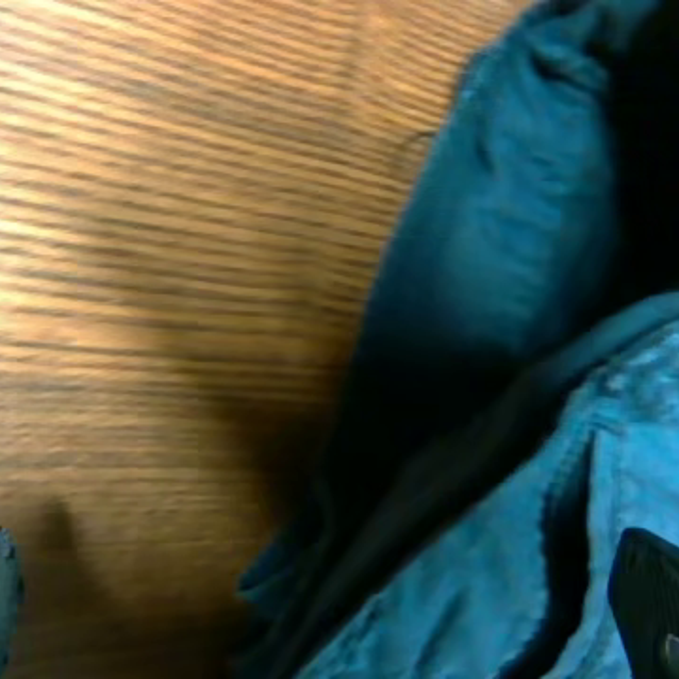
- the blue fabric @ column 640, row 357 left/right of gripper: Right
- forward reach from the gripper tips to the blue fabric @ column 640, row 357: 3.4 in
